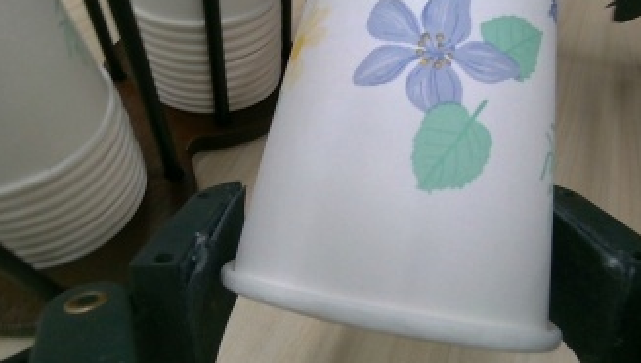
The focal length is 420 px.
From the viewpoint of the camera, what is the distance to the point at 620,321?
6.0 cm

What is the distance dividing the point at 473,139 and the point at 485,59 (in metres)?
0.01

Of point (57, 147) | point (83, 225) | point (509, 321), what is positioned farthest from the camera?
point (83, 225)

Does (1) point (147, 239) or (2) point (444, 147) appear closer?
(2) point (444, 147)

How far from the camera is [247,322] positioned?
0.16 meters

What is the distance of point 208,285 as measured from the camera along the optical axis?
75mm

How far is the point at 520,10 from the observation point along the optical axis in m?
0.06

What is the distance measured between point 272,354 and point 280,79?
0.14 metres

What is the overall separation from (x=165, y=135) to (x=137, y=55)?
3.7cm

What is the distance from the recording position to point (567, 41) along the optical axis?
311 millimetres

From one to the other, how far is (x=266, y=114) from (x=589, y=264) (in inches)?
6.85

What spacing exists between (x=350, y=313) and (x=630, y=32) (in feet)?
1.31

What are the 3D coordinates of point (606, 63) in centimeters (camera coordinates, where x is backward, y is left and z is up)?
(-30.0, -21.1, 8.7)

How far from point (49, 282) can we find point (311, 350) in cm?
9.3

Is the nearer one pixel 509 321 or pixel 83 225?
pixel 509 321

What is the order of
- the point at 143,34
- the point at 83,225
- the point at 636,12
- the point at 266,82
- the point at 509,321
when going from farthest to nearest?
1. the point at 266,82
2. the point at 143,34
3. the point at 83,225
4. the point at 636,12
5. the point at 509,321

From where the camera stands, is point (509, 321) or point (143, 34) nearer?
point (509, 321)

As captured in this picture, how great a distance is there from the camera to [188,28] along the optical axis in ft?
0.57

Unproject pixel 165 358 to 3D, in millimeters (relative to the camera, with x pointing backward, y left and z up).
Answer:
(-70, 25, -29)

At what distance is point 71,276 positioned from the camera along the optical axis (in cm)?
15.7

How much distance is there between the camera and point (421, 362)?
15.9 cm

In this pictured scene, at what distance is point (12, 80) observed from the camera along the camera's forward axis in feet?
0.36

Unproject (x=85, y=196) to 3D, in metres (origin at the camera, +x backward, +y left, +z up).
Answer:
(-0.145, 0.079, -0.005)
